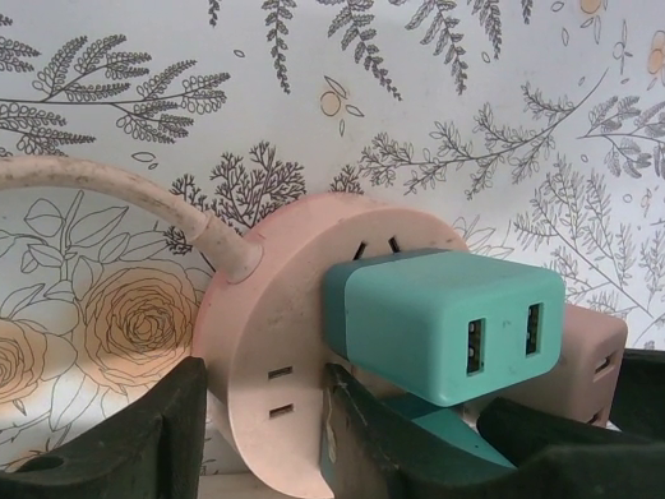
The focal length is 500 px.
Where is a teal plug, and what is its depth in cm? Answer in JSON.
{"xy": [442, 328], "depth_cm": 10.3}
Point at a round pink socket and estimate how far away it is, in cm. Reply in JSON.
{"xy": [264, 319], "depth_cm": 13.8}
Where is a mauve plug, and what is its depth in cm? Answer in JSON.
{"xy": [596, 363], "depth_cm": 13.1}
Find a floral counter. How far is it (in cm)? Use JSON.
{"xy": [494, 77], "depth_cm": 18.3}
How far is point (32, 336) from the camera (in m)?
0.137
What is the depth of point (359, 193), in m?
0.172
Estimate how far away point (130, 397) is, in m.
0.157
